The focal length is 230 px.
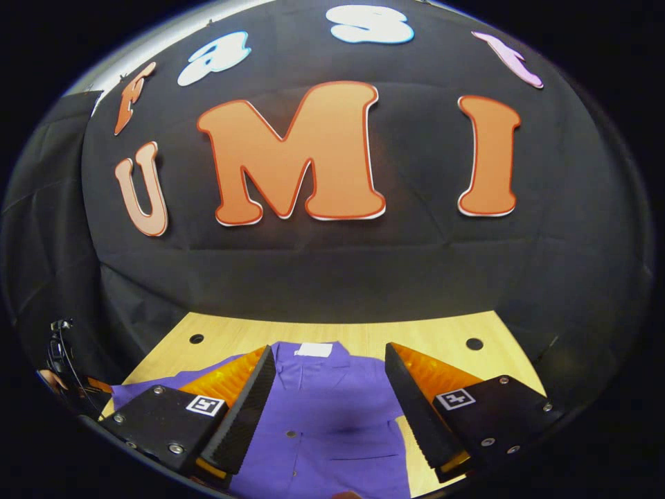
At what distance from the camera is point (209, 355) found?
0.535 metres

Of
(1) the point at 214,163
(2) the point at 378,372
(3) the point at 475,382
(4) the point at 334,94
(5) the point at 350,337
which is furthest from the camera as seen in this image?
(5) the point at 350,337

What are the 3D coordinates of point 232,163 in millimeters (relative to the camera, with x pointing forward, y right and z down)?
(402, -206, -205)

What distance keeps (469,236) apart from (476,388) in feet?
1.575

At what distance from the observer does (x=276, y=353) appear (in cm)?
55.1

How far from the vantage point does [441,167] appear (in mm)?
378

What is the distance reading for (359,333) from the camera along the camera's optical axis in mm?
640

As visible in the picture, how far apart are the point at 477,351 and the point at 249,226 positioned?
71.7cm

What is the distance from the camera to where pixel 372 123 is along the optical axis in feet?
1.133

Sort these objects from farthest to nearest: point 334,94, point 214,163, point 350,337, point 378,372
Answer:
point 350,337, point 378,372, point 214,163, point 334,94

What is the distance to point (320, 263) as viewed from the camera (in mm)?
534

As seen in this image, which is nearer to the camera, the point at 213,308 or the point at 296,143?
the point at 296,143

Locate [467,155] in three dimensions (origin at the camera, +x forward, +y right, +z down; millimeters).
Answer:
(354, 274, -216)

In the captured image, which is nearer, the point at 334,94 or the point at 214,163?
the point at 334,94

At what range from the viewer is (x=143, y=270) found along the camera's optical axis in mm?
622

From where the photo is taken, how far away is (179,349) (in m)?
0.544

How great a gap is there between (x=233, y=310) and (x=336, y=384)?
0.446 metres

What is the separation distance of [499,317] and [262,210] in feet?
2.840

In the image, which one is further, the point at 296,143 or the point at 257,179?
the point at 257,179

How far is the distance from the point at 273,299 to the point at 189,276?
0.296 meters

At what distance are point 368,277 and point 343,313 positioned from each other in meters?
0.175

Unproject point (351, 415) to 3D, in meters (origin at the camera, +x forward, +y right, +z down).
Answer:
(0.335, 0.044, 0.382)

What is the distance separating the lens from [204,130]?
0.361m
